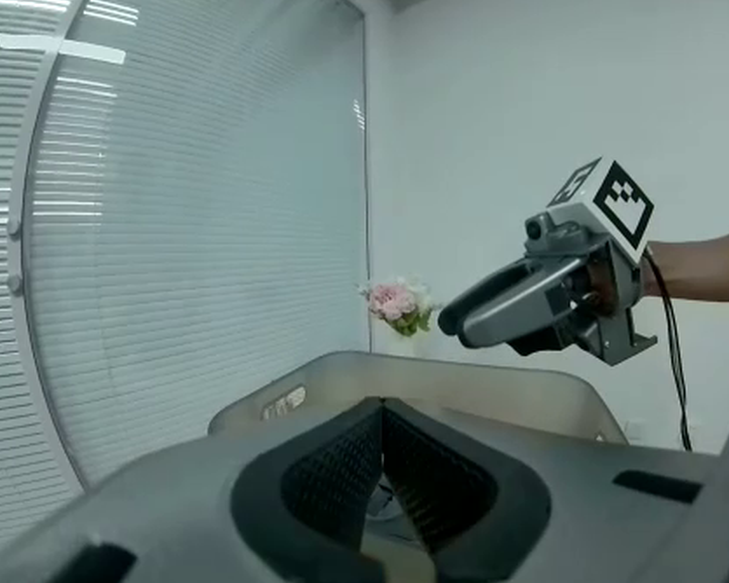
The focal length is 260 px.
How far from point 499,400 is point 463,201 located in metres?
0.925

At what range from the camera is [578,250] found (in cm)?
15.6

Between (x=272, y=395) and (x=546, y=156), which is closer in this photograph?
(x=272, y=395)

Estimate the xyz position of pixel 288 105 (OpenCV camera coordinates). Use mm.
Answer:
(-264, -621, 751)

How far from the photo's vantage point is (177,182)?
542 millimetres

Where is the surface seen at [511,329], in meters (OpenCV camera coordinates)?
(0.093, 0.025, 0.152)

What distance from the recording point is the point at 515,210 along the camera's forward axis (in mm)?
925

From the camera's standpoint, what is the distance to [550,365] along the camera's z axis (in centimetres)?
89.9

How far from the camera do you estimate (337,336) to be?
1.022 meters

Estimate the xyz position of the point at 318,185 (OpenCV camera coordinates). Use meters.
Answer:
(-0.168, -0.374, 0.887)

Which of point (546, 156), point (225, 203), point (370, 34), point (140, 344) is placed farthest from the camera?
point (370, 34)

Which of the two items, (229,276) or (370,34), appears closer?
(229,276)

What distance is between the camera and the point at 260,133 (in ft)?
2.281

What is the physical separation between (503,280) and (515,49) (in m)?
1.343

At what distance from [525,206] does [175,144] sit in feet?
3.862

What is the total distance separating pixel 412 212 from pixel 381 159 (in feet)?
0.922

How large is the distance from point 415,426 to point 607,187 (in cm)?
20.7

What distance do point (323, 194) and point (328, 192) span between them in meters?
0.028

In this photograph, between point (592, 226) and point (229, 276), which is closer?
point (592, 226)

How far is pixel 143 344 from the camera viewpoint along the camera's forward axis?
0.517 m

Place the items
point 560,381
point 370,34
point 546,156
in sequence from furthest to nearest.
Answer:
point 370,34
point 546,156
point 560,381

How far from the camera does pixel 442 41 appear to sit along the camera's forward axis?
38.36 inches

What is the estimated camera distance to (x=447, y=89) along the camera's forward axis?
100.3cm
